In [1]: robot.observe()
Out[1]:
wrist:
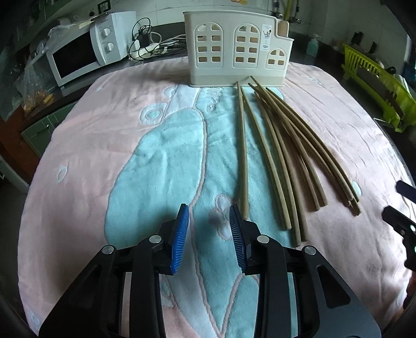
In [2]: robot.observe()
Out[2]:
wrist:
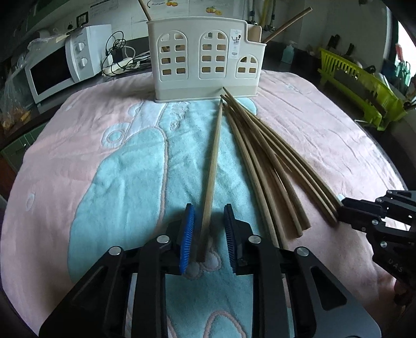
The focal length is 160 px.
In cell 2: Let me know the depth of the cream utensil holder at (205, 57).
It's roughly 20.2 centimetres from the lens.
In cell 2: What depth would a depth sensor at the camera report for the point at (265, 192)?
It's roughly 13.9 centimetres from the lens.
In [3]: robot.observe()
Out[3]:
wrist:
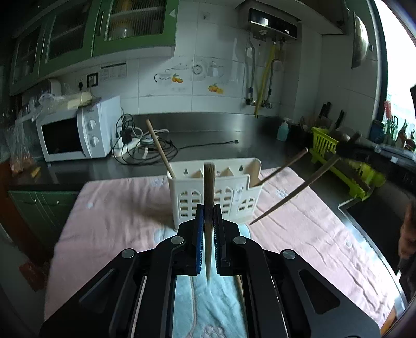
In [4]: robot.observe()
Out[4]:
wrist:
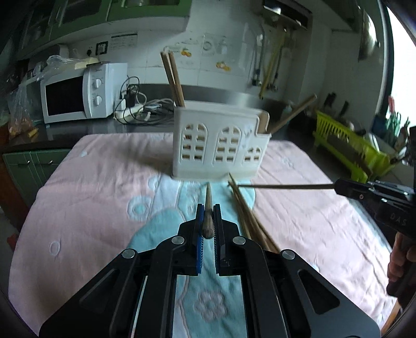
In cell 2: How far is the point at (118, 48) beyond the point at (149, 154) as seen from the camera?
About 30.8 centimetres.
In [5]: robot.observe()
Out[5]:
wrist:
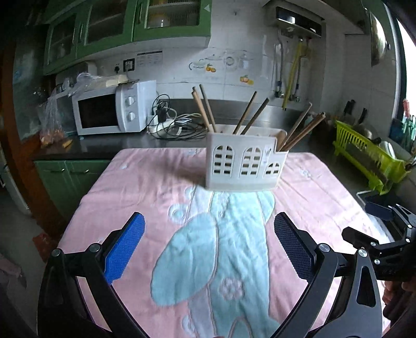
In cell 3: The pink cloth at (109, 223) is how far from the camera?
Depth: 31.6 centimetres.
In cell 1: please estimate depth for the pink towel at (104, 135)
19.5 centimetres, roughly.
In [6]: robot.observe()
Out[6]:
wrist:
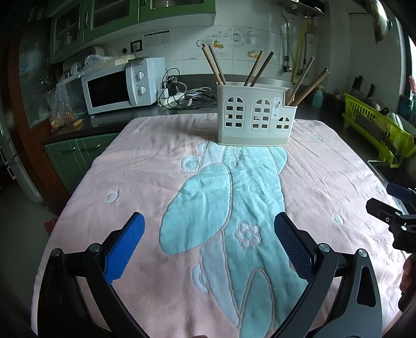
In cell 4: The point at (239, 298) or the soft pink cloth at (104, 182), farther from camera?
That's the soft pink cloth at (104, 182).
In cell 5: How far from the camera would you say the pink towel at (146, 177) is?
About 40.5 centimetres.
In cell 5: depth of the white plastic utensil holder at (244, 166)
Maybe 34.7 centimetres.
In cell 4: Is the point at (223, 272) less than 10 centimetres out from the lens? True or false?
true
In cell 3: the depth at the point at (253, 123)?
The camera is 107.5 centimetres from the point at (253, 123).
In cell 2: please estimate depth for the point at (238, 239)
I'd say 8.1 centimetres.
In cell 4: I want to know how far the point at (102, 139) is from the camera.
About 39.7 centimetres from the camera.
